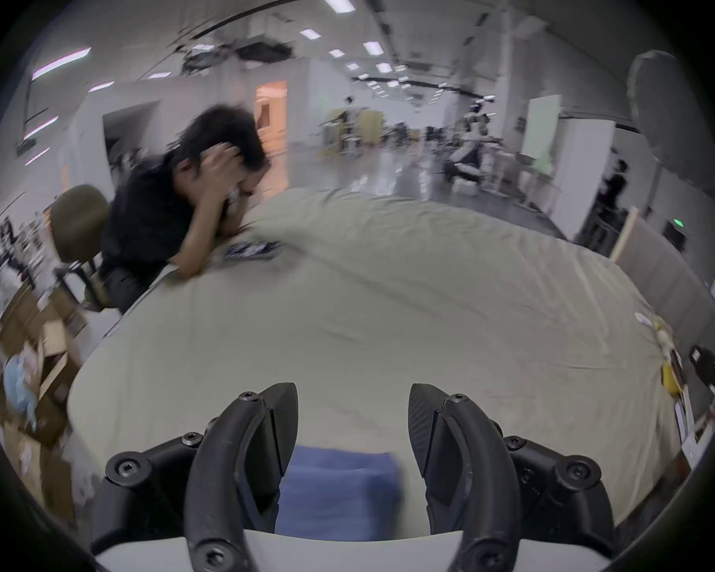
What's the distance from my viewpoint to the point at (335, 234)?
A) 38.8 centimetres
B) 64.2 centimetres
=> B
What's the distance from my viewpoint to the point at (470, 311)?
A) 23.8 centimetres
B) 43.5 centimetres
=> B
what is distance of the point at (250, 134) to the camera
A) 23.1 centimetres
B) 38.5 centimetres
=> B
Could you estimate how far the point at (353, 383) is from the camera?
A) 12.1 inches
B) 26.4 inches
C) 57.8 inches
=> A
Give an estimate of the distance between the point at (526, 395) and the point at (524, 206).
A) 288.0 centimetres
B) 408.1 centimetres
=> B
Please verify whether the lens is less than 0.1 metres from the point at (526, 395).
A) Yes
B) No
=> B
